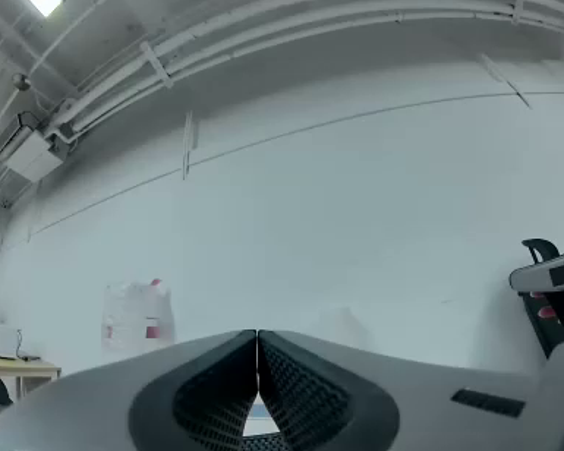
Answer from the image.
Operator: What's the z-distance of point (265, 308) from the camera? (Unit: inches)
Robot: 37.8
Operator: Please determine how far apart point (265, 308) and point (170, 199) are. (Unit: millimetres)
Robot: 950
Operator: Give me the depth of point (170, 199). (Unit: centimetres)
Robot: 135.8
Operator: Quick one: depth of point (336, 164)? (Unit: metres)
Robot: 1.156
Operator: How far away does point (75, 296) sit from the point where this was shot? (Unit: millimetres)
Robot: 1274
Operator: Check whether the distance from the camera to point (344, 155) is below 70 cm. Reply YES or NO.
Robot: NO
